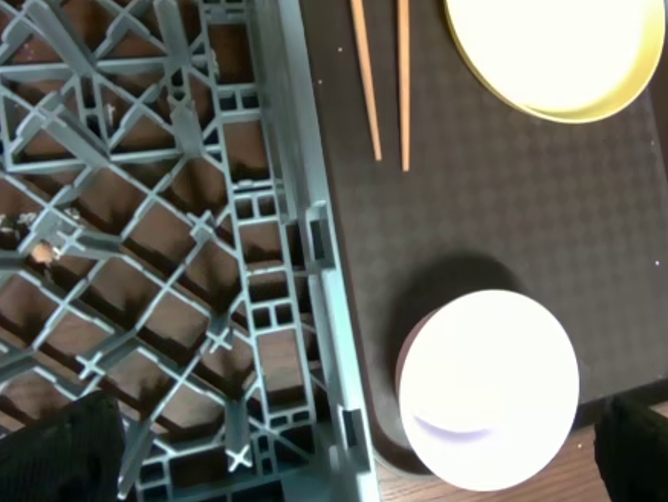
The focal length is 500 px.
Quick one: depth of pixel 629,221 in m? Just the number.
0.373
what depth is pixel 369,316 at
Give it in m. Just the number.
0.329
Compare the depth of pixel 573,98 and pixel 312,354. Which is farther?
pixel 573,98
Where along the depth axis is pixel 515,433, counting from the camera in m? Just the number.
0.326
